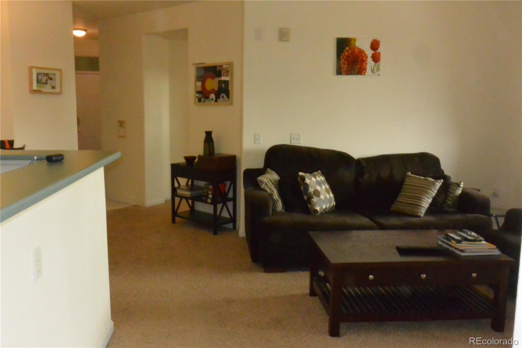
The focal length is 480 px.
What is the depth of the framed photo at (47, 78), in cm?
510.4
